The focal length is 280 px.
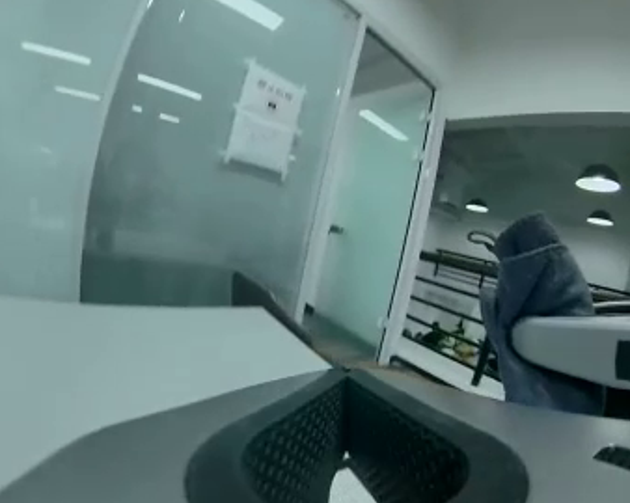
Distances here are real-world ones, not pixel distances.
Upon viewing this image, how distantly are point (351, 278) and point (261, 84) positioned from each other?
1.998m

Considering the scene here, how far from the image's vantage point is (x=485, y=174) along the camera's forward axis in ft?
13.386

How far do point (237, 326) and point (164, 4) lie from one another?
4.477 ft

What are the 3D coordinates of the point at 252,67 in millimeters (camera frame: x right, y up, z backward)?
(-324, 899, -1227)

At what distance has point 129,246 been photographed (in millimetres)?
1110

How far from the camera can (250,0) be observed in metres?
1.116

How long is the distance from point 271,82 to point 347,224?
1.762 m

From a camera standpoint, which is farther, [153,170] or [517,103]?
[517,103]

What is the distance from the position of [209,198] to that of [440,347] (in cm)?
245.6

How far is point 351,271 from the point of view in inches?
110.81

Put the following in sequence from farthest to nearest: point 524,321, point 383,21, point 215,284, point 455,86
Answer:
point 455,86
point 383,21
point 215,284
point 524,321

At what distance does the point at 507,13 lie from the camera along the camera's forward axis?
1753 mm

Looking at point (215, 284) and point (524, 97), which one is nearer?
point (215, 284)

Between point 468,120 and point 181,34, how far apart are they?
7.589 ft

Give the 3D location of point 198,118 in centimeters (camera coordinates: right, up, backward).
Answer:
(-53.2, 59.0, -115.4)

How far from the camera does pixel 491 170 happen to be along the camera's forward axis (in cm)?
400.8

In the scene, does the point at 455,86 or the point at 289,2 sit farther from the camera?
the point at 455,86

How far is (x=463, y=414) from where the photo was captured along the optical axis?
6.7 cm

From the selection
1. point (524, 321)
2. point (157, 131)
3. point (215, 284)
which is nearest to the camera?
point (524, 321)

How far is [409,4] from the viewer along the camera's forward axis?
1717mm

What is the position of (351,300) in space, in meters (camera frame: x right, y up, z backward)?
(0.362, -0.501, -2.801)

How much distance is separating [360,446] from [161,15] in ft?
5.039

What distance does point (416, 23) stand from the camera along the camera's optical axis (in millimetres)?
1816
